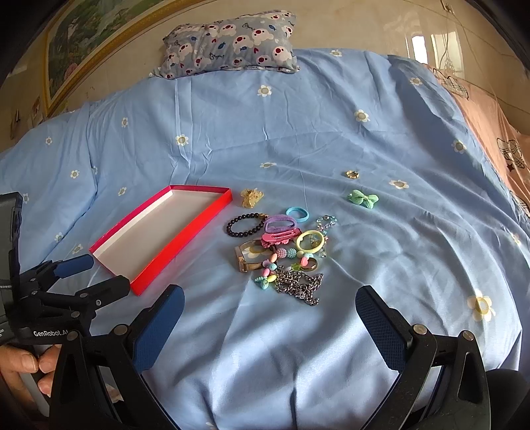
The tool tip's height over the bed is 81 millimeters.
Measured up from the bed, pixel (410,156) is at 18 millimeters.
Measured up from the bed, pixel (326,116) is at 103 millimeters.
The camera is 187 millimeters above the bed.
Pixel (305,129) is 70 millimeters above the bed.
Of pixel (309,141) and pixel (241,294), pixel (309,141) is higher.
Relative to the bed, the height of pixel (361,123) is 89 millimeters.
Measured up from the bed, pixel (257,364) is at 0 millimeters.
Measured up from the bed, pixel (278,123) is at 93 millimeters.
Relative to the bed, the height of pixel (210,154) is 35 millimeters.
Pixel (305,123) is 87 millimeters above the bed.
